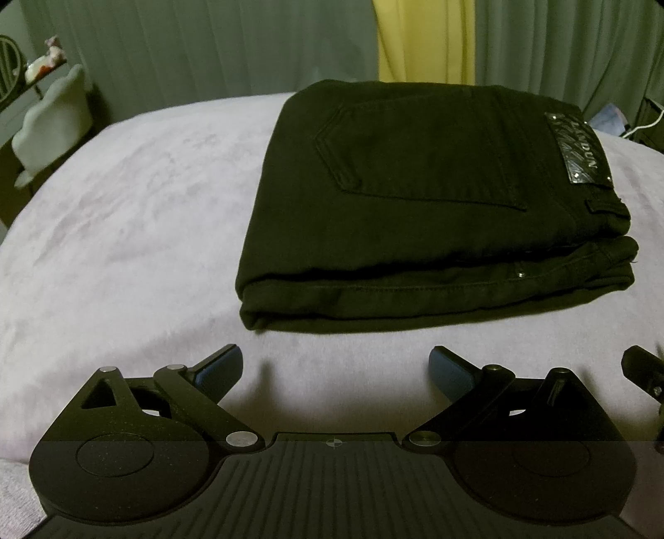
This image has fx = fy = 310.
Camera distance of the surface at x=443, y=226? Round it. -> about 22cm
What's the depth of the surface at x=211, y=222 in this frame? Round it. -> about 29cm
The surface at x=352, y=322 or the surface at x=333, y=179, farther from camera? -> the surface at x=333, y=179
